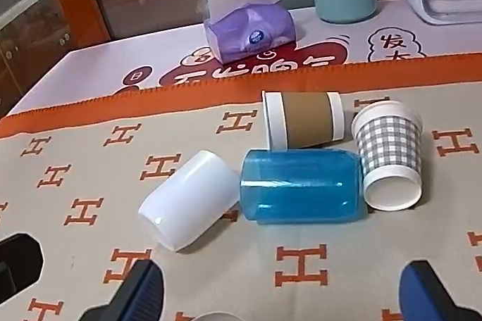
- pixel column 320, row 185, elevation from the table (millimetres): 45
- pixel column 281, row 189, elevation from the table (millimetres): 45
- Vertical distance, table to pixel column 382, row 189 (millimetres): 29
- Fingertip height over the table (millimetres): 198
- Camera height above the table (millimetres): 306
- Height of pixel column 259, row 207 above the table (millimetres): 31
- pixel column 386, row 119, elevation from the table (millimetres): 66
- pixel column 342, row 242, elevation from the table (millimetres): 0
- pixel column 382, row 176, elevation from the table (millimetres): 49
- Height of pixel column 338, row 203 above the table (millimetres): 29
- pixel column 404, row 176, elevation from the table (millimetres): 48
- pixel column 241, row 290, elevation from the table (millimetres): 0
